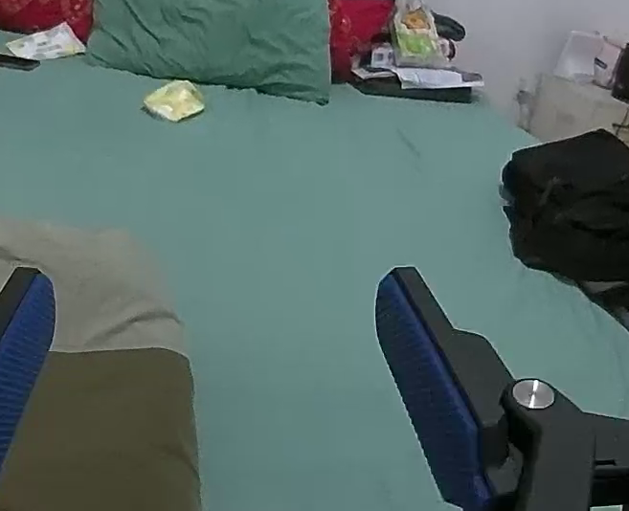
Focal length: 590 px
Q: Where in the image do you see the green pillow, and how far from the camera (in cm)?
A: 213,26, 125.7 centimetres
Q: How far is the small yellow packet at 175,102 from me, looking through this camera? Use cm. Leave out the unit.
A: 107.5
Q: Of point 146,88 and the green bed at 300,203, which is a longer way from the camera?
A: point 146,88
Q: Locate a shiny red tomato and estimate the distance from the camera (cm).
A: No shiny red tomato in this image.
